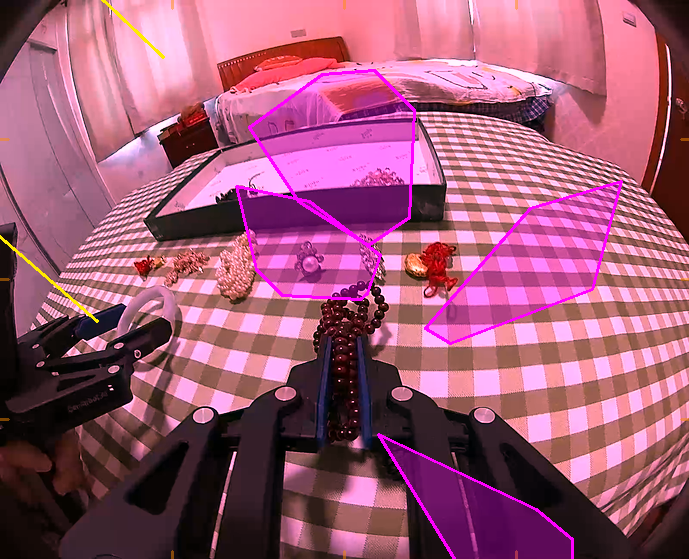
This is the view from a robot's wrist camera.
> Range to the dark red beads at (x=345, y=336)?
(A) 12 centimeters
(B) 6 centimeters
A
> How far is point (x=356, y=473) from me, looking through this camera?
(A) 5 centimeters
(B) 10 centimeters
B
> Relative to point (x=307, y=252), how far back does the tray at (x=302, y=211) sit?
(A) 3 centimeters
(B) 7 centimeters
A
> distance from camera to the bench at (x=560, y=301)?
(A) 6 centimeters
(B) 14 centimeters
B
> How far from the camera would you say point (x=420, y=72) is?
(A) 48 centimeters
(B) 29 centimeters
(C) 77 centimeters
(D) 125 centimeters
C
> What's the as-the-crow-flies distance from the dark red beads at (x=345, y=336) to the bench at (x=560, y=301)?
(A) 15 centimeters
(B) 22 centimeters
A
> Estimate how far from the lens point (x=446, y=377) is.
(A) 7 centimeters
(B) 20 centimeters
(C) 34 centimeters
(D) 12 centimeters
D
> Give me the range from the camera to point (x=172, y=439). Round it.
5 centimeters
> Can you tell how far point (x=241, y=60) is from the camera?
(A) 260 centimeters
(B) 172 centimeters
B
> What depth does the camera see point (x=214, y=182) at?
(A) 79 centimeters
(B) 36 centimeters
B
